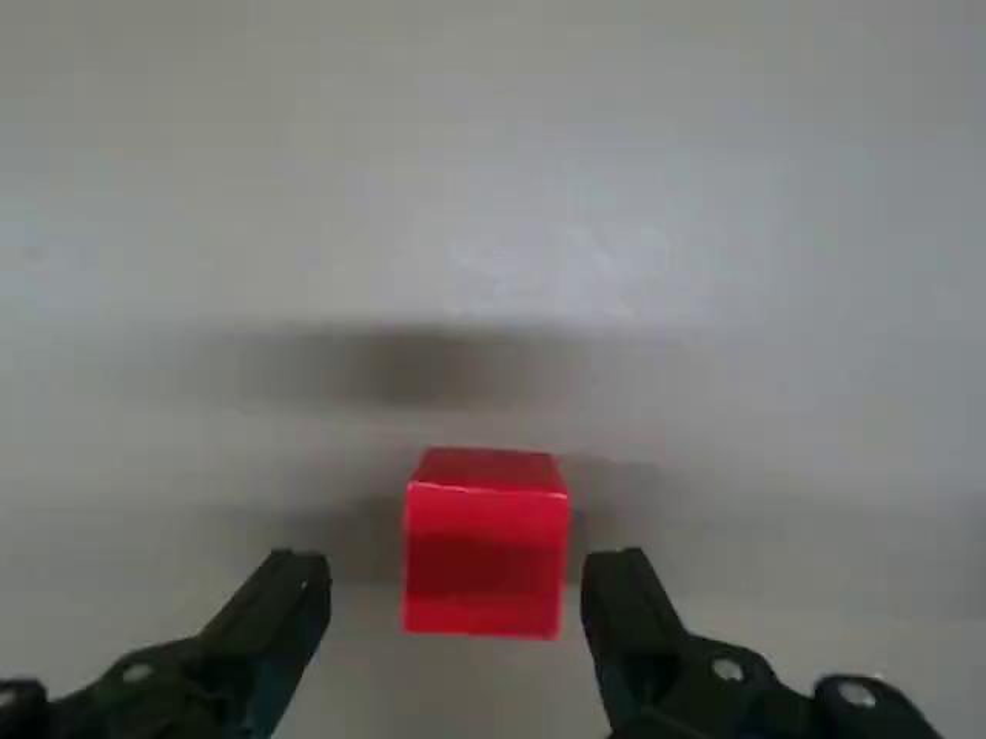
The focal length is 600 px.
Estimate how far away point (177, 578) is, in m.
0.228
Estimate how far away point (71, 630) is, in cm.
23.0
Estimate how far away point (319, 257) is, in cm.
21.4
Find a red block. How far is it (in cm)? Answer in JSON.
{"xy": [487, 508], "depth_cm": 17.3}
